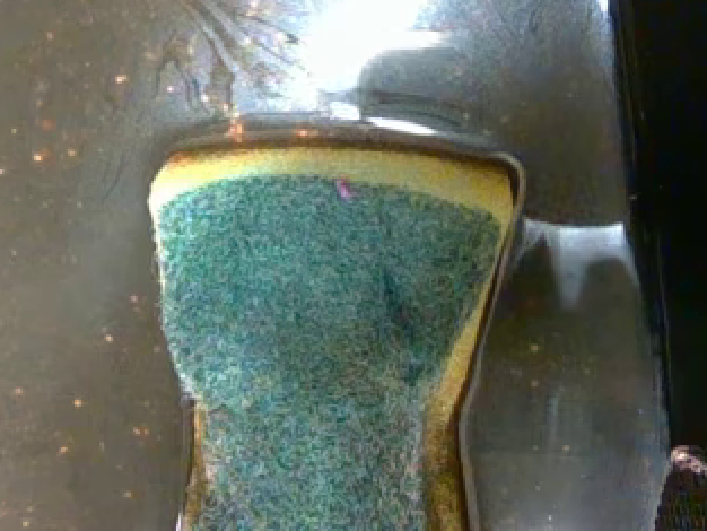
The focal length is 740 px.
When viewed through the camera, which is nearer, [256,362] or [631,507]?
[256,362]

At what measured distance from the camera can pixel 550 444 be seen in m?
0.134

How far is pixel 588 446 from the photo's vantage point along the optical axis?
0.134m

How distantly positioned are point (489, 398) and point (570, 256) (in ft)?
0.094

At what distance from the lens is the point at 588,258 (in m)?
0.127

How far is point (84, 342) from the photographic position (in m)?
0.135

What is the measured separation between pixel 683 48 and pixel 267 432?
0.272 ft

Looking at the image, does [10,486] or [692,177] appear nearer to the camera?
[692,177]

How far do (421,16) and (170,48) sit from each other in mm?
43

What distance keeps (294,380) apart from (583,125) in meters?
0.063

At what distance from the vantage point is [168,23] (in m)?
0.122

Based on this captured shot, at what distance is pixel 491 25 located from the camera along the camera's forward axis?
120mm

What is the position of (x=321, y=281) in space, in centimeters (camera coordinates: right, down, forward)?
(-0.5, 0.2, 10.4)

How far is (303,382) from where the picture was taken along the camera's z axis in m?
0.107

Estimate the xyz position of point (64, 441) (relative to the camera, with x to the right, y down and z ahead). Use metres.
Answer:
(-0.056, 0.034, 0.140)

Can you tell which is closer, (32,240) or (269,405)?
(269,405)

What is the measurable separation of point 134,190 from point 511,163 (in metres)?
0.066

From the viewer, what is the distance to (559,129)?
12.3 cm

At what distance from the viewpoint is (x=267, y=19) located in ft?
0.397

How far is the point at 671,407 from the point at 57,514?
0.115 m

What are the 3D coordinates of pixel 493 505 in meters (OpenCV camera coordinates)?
(0.025, 0.043, 0.137)
